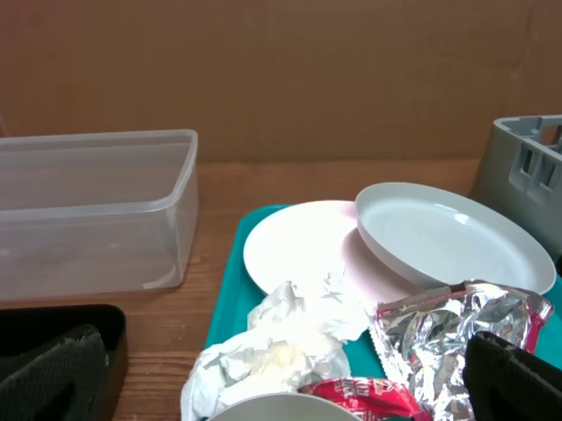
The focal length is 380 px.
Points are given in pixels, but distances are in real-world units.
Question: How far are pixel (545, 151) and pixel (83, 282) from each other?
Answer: Looks like 46.1cm.

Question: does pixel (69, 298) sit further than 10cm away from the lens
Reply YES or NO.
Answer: YES

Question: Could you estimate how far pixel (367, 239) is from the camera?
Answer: I'd say 34.6cm.

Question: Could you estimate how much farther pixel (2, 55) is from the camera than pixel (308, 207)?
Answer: By about 13.9cm.

